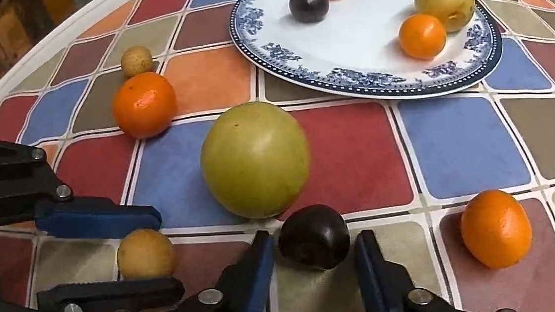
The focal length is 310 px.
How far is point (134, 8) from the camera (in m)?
0.282
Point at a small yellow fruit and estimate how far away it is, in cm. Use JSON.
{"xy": [136, 60], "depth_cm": 18.6}
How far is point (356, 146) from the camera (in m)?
0.158
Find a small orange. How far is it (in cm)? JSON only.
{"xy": [145, 103], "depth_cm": 14.5}
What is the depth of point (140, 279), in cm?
9.5
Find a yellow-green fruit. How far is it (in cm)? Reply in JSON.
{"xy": [255, 152], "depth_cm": 11.2}
